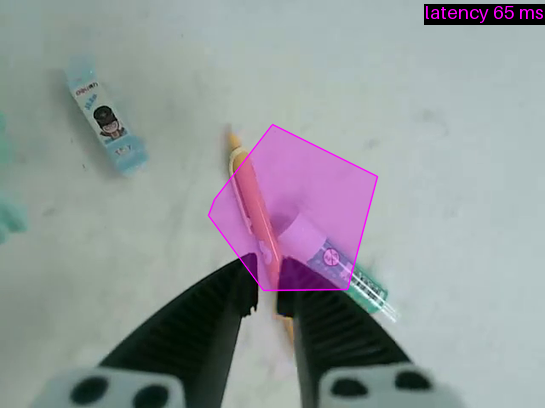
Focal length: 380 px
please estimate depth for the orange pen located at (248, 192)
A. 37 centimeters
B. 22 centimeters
B
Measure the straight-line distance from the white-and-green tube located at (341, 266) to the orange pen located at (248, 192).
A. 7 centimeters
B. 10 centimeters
A
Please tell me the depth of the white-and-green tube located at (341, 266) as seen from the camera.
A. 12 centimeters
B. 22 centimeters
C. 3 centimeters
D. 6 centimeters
B
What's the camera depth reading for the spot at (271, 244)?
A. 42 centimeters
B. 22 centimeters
B
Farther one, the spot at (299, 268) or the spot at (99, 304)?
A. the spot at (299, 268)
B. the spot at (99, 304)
B
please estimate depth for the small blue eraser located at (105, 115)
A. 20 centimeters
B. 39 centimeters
A
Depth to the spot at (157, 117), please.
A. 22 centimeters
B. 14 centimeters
A
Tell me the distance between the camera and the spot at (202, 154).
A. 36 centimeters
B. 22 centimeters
B
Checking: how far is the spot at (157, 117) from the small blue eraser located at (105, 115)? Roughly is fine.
3 centimeters
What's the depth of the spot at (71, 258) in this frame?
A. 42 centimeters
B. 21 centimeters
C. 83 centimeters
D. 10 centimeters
B
